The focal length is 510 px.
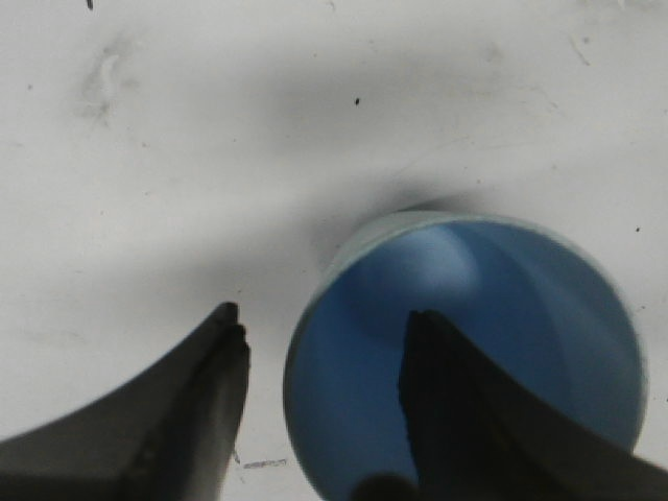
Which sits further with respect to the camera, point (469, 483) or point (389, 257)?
point (389, 257)

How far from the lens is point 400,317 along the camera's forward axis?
0.188 meters

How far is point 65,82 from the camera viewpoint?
0.175m

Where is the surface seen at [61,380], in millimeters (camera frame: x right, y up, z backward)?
(-100, -56, -189)

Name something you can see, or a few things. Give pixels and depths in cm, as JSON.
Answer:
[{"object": "cup wall", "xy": [313, 312], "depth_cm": 16.8}]

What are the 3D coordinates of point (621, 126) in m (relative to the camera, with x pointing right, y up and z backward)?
(0.100, 0.035, -0.180)

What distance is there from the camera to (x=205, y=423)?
0.299 feet

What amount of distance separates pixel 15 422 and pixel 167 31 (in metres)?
0.153

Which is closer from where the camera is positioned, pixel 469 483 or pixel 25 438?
pixel 25 438

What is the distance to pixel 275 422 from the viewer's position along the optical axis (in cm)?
19.4

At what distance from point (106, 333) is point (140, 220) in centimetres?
4.4

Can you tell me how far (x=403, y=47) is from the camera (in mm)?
175

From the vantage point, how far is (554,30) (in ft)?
0.574

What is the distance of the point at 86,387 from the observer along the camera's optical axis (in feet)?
0.623

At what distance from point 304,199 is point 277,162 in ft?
0.053

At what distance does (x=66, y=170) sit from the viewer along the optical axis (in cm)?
17.9

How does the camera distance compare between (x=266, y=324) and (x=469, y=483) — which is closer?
(x=469, y=483)

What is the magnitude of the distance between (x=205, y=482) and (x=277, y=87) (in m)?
0.125
